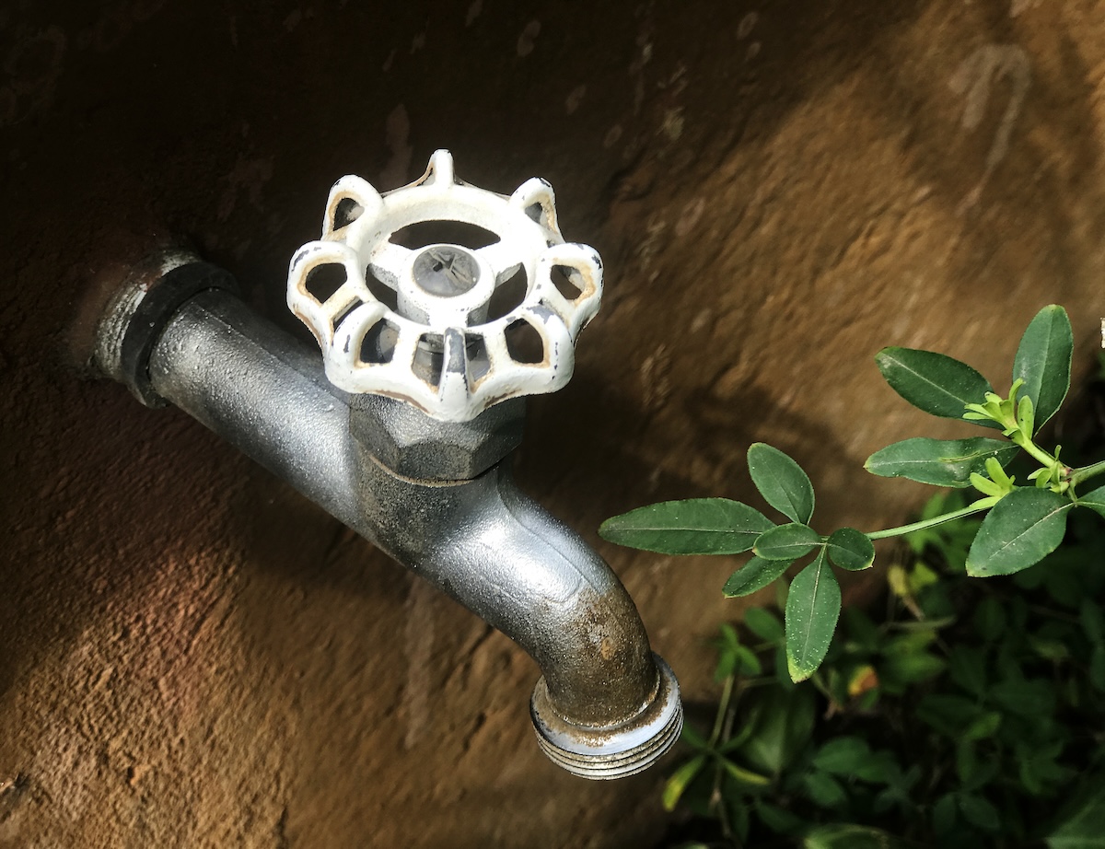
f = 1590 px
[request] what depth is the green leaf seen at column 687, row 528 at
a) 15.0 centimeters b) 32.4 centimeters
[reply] b
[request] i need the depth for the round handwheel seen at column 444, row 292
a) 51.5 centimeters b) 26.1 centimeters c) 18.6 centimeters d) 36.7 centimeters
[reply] b
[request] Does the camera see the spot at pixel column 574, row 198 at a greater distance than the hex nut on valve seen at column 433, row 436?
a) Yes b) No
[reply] a
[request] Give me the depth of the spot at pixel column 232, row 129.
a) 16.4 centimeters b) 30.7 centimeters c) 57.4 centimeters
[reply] b
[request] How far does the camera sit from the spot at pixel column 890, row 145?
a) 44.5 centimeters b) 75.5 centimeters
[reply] a
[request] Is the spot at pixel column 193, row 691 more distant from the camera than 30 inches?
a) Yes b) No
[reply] b
